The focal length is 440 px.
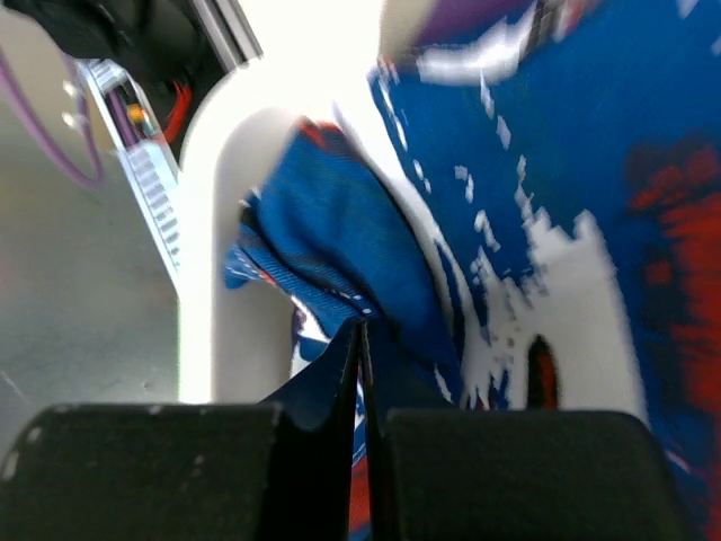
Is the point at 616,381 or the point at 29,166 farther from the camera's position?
the point at 29,166

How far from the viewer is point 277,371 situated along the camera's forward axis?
19.3 cm

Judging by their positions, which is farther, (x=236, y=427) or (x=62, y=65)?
(x=62, y=65)

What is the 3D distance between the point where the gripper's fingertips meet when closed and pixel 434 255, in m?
0.035

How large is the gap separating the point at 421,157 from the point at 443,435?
0.417 ft

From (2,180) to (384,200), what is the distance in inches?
16.78

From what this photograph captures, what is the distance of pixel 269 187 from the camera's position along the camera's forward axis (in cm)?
16.6

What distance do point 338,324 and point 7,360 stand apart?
0.398m

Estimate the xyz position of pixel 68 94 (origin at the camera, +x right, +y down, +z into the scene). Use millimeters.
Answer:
(-266, -161, 390)

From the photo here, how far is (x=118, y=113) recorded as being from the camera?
37.6cm

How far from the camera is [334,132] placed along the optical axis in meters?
0.168

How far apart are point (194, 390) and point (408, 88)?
0.129 meters

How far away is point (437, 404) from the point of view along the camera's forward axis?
0.081 m

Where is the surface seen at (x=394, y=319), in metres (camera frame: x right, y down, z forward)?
(0.010, 0.015, 0.144)

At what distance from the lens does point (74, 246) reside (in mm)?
378

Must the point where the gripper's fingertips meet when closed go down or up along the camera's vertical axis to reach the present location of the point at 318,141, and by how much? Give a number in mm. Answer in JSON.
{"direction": "up", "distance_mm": 67}

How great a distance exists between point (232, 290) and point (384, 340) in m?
0.076

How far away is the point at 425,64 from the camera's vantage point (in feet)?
0.462

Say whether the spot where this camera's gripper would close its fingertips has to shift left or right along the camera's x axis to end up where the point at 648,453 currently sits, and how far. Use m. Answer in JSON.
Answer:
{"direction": "right", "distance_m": 0.022}

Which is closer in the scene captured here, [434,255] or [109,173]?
[434,255]

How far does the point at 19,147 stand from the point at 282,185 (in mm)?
382

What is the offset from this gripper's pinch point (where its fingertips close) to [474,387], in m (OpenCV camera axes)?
(0.039, 0.022, 0.001)

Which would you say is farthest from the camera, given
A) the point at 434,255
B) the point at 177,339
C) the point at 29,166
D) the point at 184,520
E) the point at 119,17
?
the point at 29,166

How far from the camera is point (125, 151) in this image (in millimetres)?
372

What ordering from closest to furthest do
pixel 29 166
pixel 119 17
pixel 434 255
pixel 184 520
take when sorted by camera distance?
pixel 184 520 < pixel 434 255 < pixel 119 17 < pixel 29 166

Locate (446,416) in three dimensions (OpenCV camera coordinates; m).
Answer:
(0.006, 0.011, 0.034)

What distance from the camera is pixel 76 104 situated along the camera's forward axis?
0.387 metres
